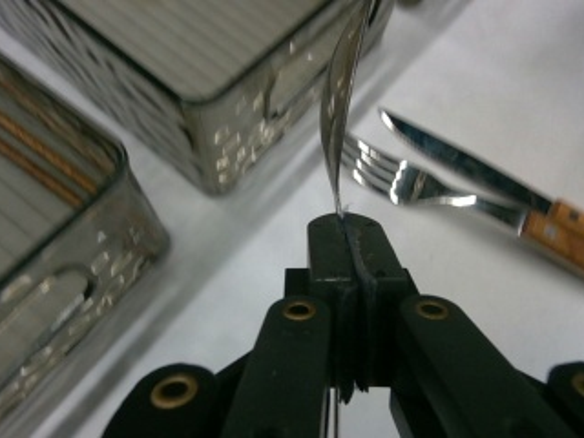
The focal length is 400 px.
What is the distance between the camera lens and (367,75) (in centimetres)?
23.3

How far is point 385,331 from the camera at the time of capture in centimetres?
7.4

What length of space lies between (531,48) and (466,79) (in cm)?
5.9

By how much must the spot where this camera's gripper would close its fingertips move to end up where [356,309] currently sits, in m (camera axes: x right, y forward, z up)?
(-0.002, -0.038, -0.010)

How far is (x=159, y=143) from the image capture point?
0.18 meters

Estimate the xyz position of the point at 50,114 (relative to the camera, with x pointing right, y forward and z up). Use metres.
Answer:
(-0.086, 0.144, 0.037)

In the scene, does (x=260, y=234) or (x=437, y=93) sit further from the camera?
(x=437, y=93)

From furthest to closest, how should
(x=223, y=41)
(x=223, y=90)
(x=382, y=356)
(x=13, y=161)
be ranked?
(x=223, y=41) → (x=13, y=161) → (x=223, y=90) → (x=382, y=356)

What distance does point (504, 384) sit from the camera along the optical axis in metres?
0.05

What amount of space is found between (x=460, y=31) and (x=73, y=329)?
272mm

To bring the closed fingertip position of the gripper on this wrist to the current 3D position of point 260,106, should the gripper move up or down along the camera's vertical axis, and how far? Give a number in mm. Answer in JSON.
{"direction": "up", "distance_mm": 52}

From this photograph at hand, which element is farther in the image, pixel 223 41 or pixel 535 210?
pixel 223 41

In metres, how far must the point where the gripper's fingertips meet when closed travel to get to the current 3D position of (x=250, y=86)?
0.07

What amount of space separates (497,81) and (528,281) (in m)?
0.13

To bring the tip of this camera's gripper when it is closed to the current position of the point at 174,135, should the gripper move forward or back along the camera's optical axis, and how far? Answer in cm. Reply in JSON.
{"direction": "forward", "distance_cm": 4.4}

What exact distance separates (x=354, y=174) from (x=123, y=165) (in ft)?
0.40

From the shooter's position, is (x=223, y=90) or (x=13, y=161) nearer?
(x=223, y=90)

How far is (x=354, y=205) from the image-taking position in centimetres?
20.2

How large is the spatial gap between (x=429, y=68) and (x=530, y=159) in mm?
80

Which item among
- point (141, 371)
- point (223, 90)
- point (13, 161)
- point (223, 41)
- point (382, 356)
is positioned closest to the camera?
point (382, 356)

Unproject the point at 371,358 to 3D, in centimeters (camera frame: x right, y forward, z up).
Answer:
(1.5, 7.5, -2.7)

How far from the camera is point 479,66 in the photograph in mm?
243

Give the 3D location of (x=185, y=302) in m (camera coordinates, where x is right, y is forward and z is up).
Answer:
(-0.047, 0.179, -0.037)

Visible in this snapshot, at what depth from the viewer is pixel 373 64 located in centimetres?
23.6

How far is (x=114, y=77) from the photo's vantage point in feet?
0.50

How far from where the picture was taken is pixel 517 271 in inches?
7.70

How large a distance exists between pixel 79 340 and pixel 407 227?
0.516 feet
